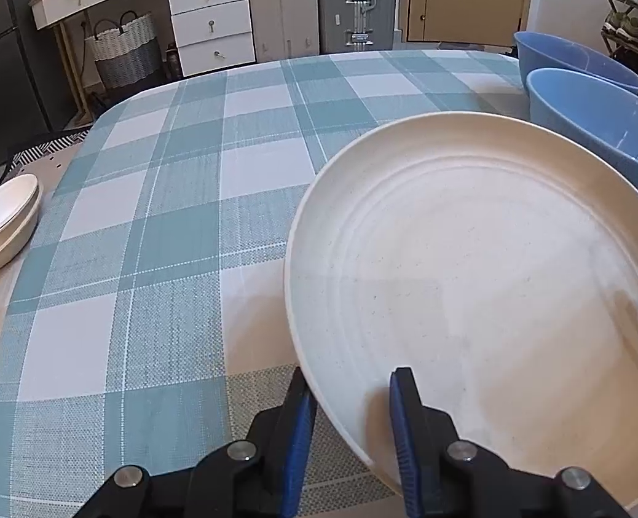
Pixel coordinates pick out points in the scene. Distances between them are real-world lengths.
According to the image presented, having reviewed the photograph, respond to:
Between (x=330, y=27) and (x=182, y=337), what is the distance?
204.0 cm

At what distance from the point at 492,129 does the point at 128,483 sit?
0.824 feet

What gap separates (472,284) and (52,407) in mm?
284

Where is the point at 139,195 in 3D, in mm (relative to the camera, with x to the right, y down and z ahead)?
(-188, -67, 359)

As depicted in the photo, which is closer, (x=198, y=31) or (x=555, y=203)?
(x=555, y=203)

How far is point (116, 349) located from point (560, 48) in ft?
2.236

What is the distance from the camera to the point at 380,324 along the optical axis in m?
0.165

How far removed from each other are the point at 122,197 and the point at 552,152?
393 millimetres

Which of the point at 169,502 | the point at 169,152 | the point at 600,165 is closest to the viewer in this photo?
the point at 169,502

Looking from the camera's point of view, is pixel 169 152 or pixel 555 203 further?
pixel 169 152

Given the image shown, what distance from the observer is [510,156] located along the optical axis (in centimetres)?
21.7

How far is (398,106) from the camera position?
0.454m

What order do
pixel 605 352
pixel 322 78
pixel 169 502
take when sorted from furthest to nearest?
pixel 322 78 > pixel 605 352 > pixel 169 502

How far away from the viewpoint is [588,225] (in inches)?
7.76

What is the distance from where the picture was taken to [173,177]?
0.373 metres

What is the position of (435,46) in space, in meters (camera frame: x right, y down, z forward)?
(0.864, -1.681, 2.525)

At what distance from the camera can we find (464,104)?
0.458m

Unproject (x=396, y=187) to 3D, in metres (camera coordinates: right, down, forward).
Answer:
(0.041, -0.039, 0.199)

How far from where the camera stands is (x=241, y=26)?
5.747 feet

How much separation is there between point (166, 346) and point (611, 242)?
30.2 centimetres

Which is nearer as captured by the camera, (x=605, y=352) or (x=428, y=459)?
(x=428, y=459)

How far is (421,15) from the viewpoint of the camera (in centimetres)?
234.5

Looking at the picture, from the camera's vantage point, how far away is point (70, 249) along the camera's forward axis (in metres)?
0.314
